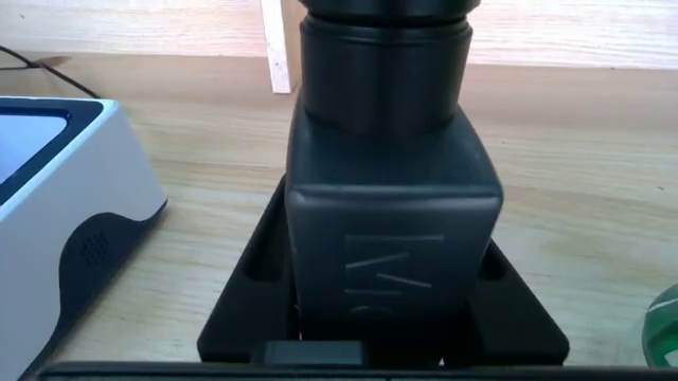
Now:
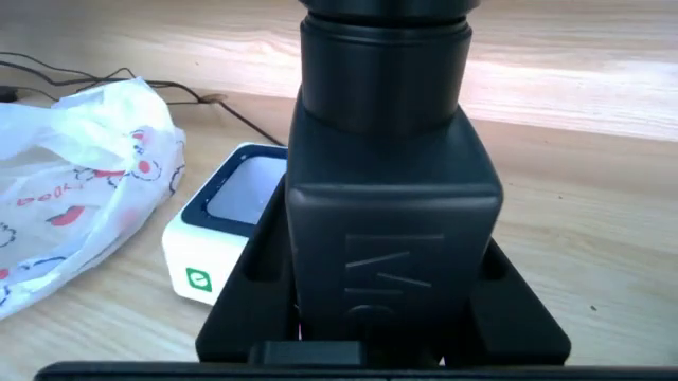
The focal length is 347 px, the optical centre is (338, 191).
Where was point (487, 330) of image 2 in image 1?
on the gripper
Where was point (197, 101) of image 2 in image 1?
[26, 65]
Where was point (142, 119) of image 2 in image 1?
out of view
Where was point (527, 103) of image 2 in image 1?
hidden
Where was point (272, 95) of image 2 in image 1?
[132, 53]
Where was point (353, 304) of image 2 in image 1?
on the gripper
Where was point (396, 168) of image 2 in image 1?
on the gripper
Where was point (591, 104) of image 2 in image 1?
[497, 30]
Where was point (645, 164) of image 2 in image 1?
[557, 95]
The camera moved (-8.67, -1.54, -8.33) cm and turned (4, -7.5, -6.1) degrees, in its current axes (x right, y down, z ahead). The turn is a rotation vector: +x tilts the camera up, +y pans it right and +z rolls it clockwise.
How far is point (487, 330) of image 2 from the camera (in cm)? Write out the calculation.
In image 1: it moves with the camera, so can't triangulate
Depth by eye: about 7.0 cm
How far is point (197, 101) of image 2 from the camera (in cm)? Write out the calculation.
In image 1: (26, 65)
Lens distortion: small
Without the rotation = (26, 65) rotated by (-4, 7.5, 6.1) degrees = (117, 76)
Parallax in x = 117 - 197 = -80 px
Pixels from centre = 117 - 338 = -221 px
Depth = (focal length * move right - pixels from centre * move ahead) / parallax = (347 * (-8.67) - (-221) * (-8.33)) / (-80) = (-3008.49 - 1840.93) / (-80) = -4849.42 / (-80) = 60.6 cm
